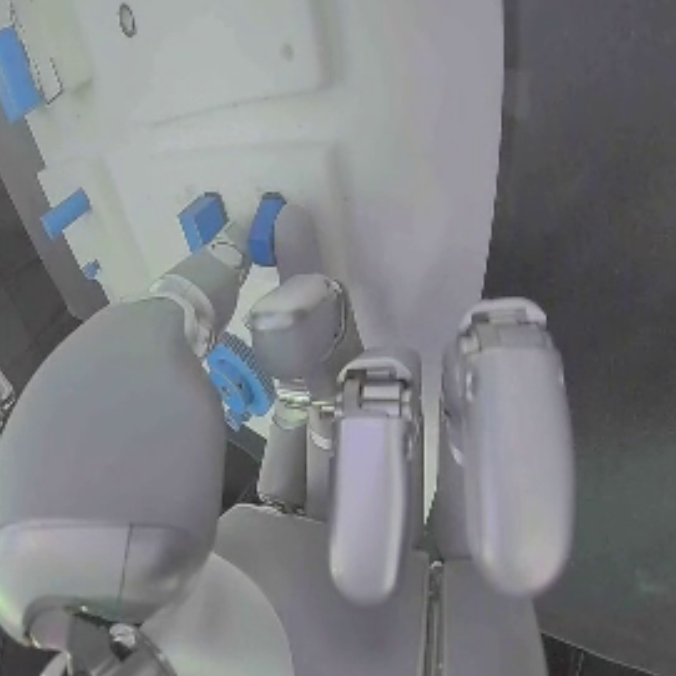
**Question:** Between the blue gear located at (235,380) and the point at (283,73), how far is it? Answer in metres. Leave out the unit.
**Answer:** 0.161

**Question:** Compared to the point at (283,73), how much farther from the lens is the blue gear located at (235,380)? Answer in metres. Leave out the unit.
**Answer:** 0.125

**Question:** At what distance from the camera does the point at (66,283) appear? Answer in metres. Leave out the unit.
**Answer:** 0.462

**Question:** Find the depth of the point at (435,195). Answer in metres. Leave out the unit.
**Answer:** 0.099

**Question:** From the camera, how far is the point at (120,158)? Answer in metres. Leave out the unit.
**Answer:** 0.161

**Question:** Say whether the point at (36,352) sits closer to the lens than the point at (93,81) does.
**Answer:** Nope.

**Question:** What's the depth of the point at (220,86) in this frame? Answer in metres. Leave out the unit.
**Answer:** 0.100

